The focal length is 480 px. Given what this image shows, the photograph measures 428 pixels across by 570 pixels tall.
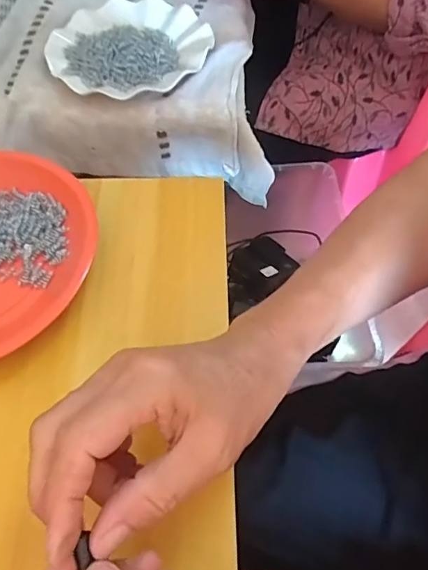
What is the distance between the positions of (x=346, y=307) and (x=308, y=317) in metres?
0.031

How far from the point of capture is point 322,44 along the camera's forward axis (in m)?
0.657

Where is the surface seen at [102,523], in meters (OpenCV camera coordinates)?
(-0.048, 0.101, 0.207)

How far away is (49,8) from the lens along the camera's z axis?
1.950 ft

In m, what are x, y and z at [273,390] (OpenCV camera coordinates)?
(0.030, 0.054, 0.251)

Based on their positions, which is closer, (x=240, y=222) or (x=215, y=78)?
(x=215, y=78)

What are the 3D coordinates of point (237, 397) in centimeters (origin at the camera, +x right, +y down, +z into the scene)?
(1.1, 5.3, 22.9)

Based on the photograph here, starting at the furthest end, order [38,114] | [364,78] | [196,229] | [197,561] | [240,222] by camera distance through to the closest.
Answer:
1. [240,222]
2. [364,78]
3. [38,114]
4. [196,229]
5. [197,561]

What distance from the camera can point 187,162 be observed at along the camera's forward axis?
0.548 m

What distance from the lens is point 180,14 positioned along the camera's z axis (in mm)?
575

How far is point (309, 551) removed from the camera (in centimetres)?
39.7

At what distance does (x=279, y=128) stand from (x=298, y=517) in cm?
47.0

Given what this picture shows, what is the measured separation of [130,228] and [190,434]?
0.207 metres

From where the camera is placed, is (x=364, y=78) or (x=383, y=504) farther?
(x=364, y=78)

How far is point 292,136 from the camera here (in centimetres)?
65.0

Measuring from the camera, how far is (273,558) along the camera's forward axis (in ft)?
1.303

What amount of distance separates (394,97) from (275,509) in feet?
1.704

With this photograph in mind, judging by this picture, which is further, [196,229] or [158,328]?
[196,229]

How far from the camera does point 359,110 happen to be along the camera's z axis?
24.76 inches

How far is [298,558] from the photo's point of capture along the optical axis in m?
0.396

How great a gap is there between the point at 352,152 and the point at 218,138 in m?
0.253

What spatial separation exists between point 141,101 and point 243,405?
1.233 ft

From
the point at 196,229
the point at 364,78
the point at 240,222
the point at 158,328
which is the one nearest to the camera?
the point at 158,328
